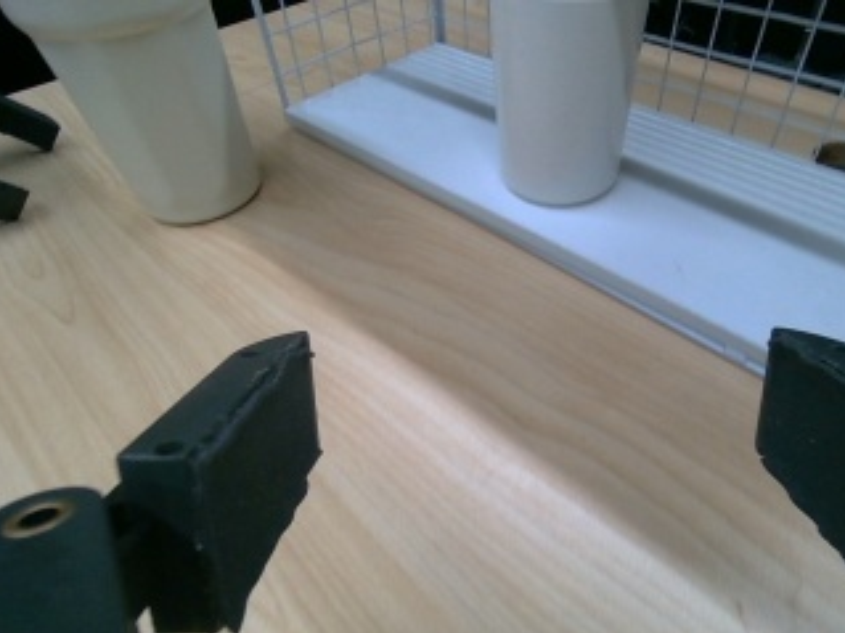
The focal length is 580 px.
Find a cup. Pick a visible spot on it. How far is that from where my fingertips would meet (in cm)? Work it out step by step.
Where the fingertips would meet: at (534, 351), depth ≈ 11.2 cm
Cup: at (133, 51), depth ≈ 26.2 cm
Ahead = object depth − fingertip depth = 26.2 − 11.2 = 15.0 cm
Right of the fingertips ≈ -17.2 cm
Down from the fingertips ≈ -12.9 cm
Straight-line distance = √(ahead² + right² + down²) = √(15.0² + (-17.2)² + (-12.9)²) = 26.2 cm
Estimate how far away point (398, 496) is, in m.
0.21
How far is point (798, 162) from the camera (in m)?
0.33
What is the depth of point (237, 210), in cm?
34.0
